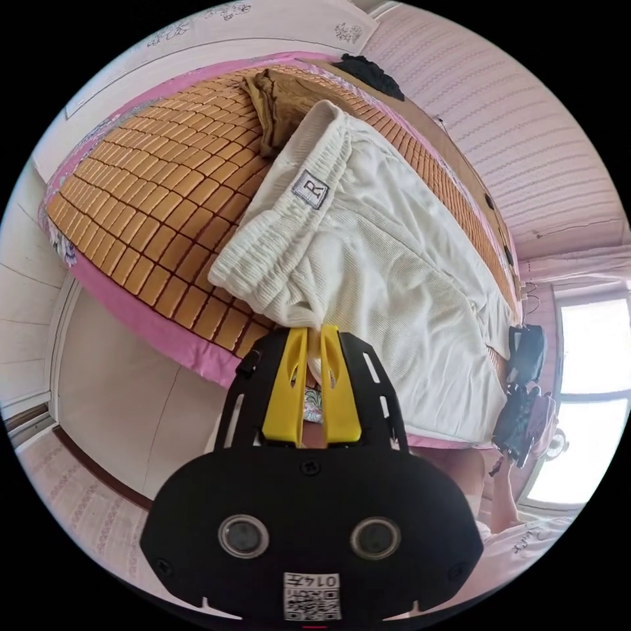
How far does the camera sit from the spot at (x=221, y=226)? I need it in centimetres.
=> It's 16.5 cm away.
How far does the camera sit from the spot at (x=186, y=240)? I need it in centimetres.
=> It's 15.1 cm away.
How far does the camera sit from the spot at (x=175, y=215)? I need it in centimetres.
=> It's 14.4 cm away.
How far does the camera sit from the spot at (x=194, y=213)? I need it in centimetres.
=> It's 15.3 cm away.
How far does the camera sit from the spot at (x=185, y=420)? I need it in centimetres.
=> It's 52.5 cm away.
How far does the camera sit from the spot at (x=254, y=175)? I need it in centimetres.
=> It's 18.0 cm away.
